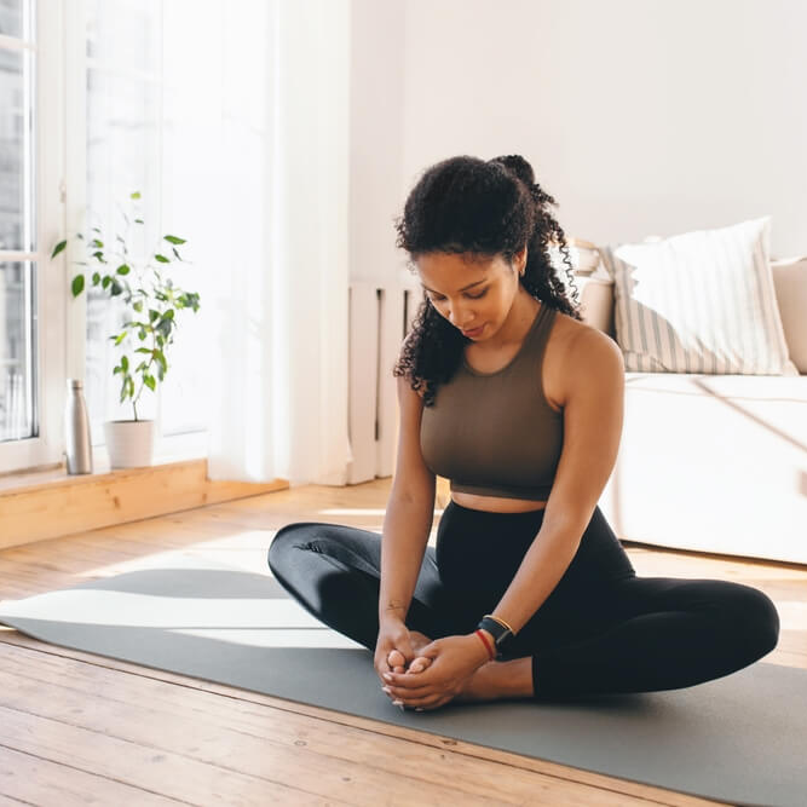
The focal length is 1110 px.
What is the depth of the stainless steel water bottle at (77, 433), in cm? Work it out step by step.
Edges: (78, 379), (77, 475)
True size ≈ 26.8 cm
Size in pixels = √((78 − 77)² + (475 − 379)²) = 96 px
Distance from the camera = focal length × true size ÷ size in pixels = 1110 × 26.8 ÷ 96 = 309.9 cm
